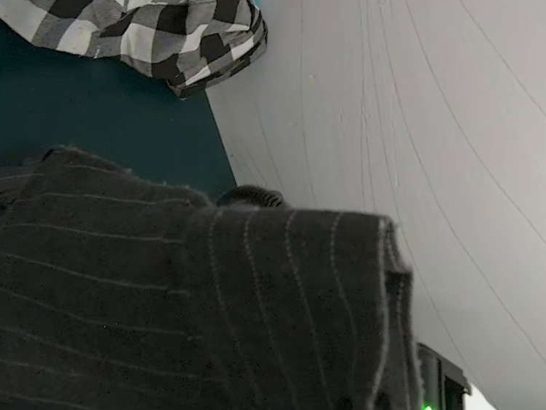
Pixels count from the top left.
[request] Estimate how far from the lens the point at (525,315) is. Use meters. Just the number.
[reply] 0.59
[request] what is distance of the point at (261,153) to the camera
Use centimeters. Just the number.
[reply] 75
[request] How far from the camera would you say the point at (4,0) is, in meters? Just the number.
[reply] 0.48
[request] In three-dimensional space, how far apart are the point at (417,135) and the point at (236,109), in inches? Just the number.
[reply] 11
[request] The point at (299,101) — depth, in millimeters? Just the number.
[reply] 709
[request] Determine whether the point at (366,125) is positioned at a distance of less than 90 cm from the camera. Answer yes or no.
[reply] Yes
